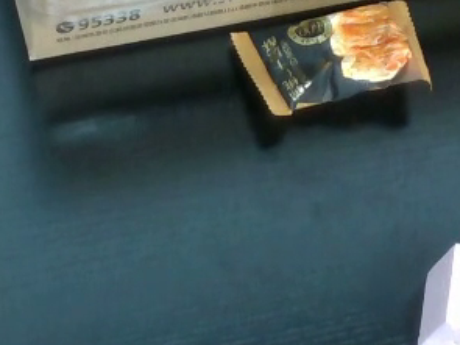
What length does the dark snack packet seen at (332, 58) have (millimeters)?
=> It measures roughly 82 mm.
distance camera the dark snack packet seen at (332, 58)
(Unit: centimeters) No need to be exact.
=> It's roughly 45 cm from the lens.
